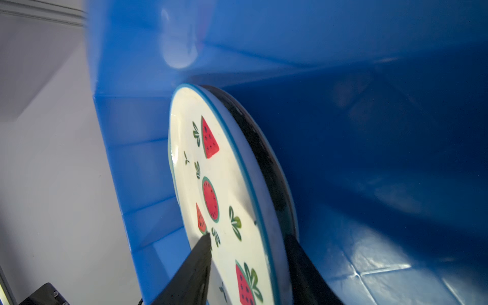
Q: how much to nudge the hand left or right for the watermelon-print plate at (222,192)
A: 14 millimeters left
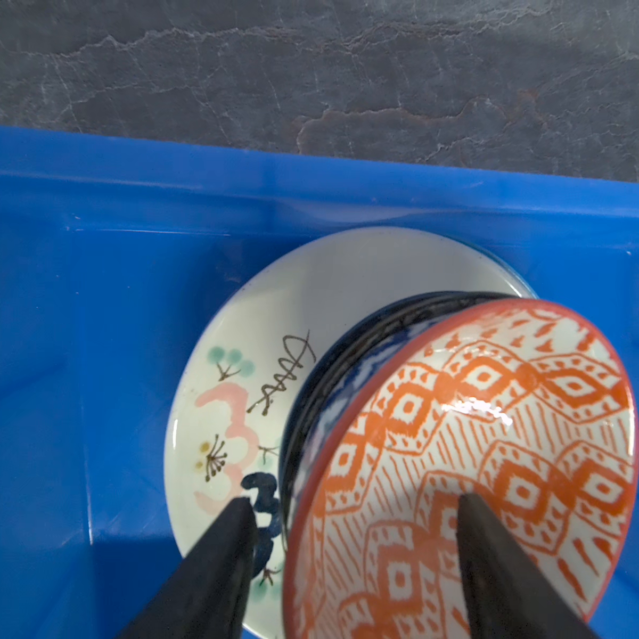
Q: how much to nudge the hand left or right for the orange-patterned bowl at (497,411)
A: 58 millimeters right
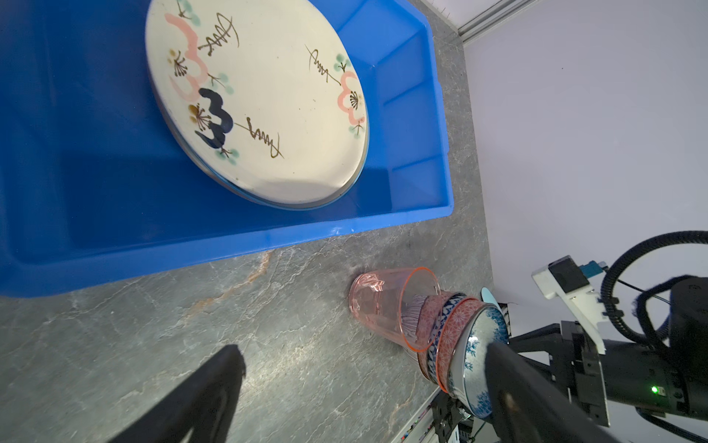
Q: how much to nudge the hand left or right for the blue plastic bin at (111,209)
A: 172 millimeters left
